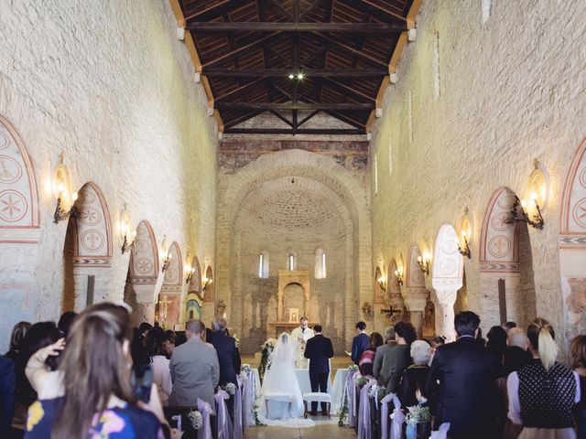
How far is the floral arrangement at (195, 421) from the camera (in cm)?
519.1
